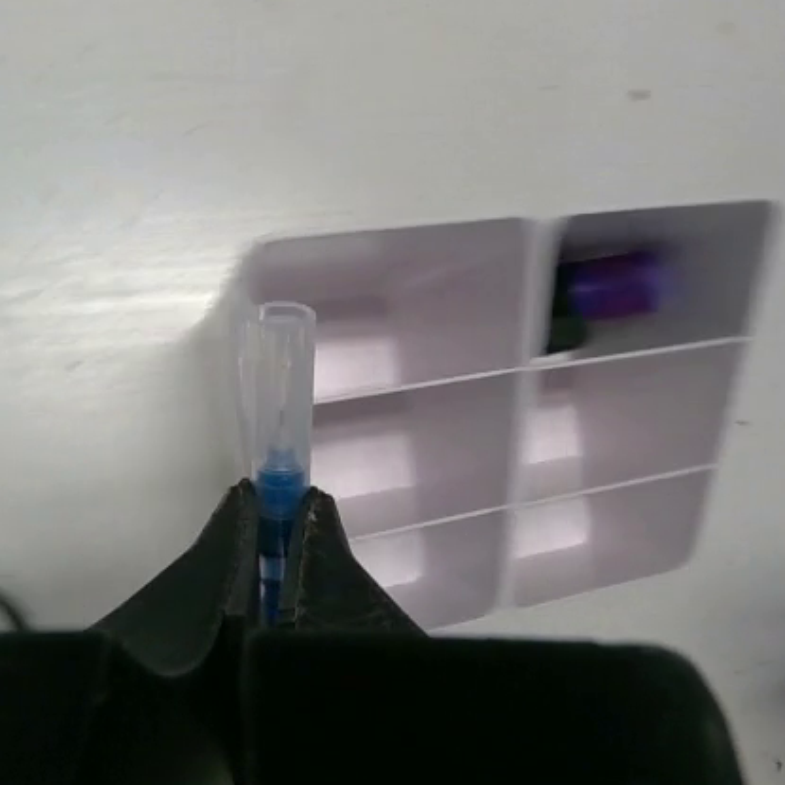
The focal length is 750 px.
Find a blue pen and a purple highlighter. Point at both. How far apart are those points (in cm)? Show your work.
Blue pen: pixel (277, 356), depth ~ 12.6 cm
Purple highlighter: pixel (630, 284), depth ~ 31.1 cm
Offset in the image plane ~ 14.8 cm
Depth offset = 31.1 - 12.6 = 18.5 cm
Straight-line distance = sqrt(offset in the image plane**2 + depth offset**2) = sqrt(14.8**2 + 18.5**2) = 23.7 cm
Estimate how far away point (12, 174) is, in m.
0.315
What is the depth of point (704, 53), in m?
0.409
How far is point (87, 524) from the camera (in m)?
0.324
